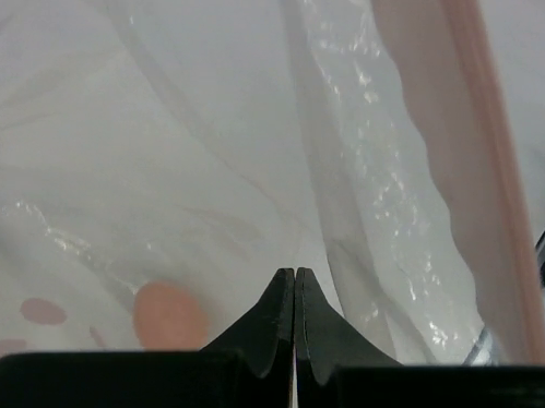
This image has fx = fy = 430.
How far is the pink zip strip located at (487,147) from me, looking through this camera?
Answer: 40 centimeters
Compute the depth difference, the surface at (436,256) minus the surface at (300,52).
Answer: -7 centimeters
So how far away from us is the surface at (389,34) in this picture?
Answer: 45 centimeters
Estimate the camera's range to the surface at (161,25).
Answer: 44 centimeters
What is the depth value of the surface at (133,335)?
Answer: 32 centimeters
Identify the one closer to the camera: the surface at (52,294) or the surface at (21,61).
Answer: the surface at (52,294)
